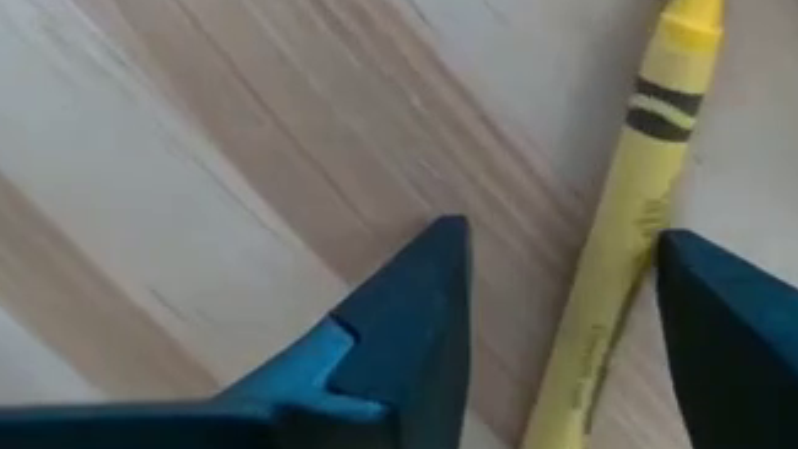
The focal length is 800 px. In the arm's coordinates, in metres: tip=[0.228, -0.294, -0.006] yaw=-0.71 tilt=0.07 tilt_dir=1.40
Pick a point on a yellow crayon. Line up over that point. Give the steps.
Yellow crayon: at (681, 50)
Where the gripper would land: (584, 256)
Gap right in the image ≈ 0.010 m
Gap up in the image ≈ 0.030 m
Image right, in the arm's axes = (cos(yaw), sin(yaw)) = (cos(-0.71), sin(-0.71)) = (0.758, -0.652)
Image up, in the arm's axes = (-sin(yaw), cos(yaw)) = (0.652, 0.758)
Move = gap right · image right + gap up · image up = 0.010 · (0.758, -0.652) + 0.030 · (0.652, 0.758) = (0.027, 0.016) m
Goal = tip + move = (0.228, -0.294) + (0.027, 0.016) = (0.255, -0.278) m
Length of the move = √(0.027² + 0.016²) = 0.031 m
Lined up before the move (within 0.02 m)? 0.031 ≥ 0.02, so no
